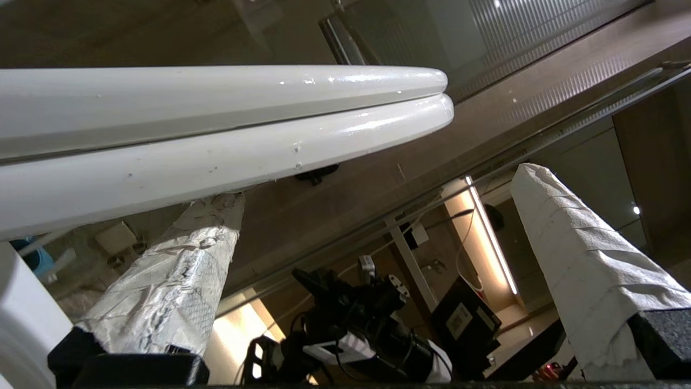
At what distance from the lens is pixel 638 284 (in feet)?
0.252

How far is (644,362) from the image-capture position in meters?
0.069

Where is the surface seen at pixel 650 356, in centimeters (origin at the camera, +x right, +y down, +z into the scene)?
(6.0, 3.0, 6.8)

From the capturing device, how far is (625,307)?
0.074 meters

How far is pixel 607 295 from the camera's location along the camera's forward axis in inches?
3.13

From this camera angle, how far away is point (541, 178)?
0.378ft

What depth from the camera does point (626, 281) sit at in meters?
0.078

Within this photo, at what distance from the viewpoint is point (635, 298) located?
0.074 meters

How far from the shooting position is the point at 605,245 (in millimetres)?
88

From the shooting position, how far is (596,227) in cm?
9.4
